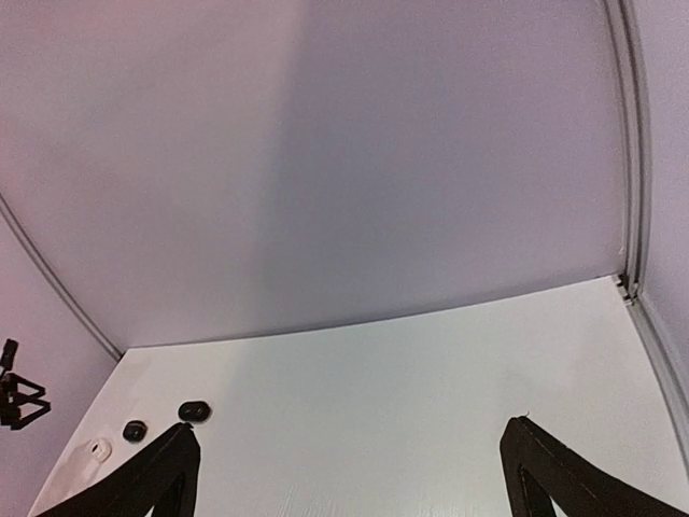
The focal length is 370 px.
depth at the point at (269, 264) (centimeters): 58.1
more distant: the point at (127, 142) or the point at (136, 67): point at (127, 142)
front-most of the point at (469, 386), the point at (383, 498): point at (383, 498)
